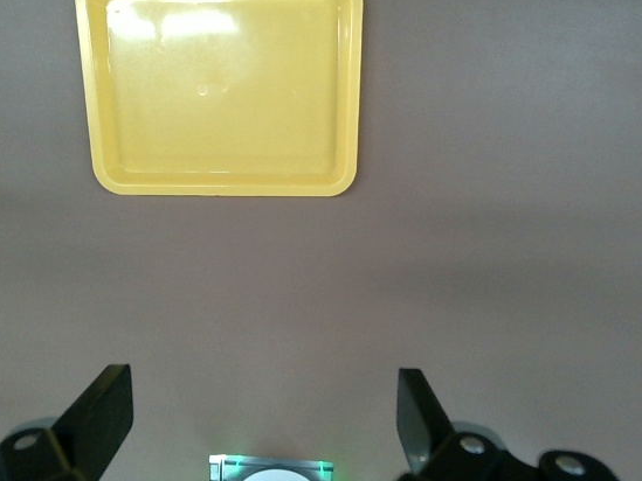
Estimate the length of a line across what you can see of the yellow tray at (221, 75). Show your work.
Actual size ≈ 33.2 cm
Opposite edges: (84, 82), (359, 82)
Size in pixels = 359 - 84 = 275 px
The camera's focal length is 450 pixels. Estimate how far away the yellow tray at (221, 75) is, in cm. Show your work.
Depth = focal length * actual size / size in pixels = 450 * 33.2 / 275 = 54.3 cm
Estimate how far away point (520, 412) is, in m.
0.681
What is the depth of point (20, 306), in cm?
64.9
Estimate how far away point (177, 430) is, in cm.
69.9
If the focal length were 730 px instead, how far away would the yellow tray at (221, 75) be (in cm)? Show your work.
Depth = focal length * actual size / size in pixels = 730 * 33.2 / 275 = 88.1 cm
